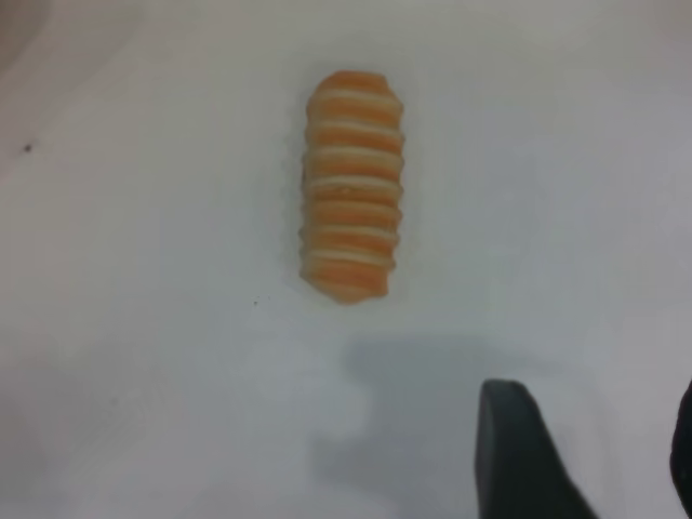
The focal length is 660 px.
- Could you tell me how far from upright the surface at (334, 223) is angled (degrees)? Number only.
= 75
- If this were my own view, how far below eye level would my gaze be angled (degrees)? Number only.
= 80
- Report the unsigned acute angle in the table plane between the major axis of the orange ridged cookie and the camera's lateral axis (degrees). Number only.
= 89
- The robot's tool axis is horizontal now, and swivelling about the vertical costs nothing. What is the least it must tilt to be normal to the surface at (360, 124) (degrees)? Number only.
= 79
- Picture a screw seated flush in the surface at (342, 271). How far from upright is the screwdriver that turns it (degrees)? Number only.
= 17
